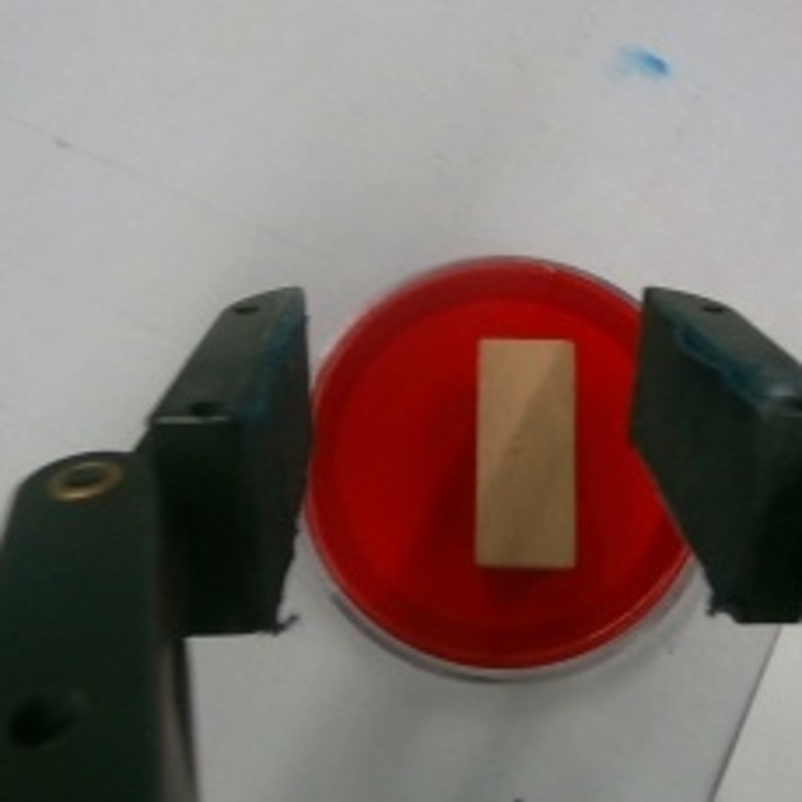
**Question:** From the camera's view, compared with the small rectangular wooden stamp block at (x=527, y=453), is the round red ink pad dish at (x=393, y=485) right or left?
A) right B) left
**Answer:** B) left

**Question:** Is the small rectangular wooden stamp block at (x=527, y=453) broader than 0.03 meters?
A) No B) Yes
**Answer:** A) No

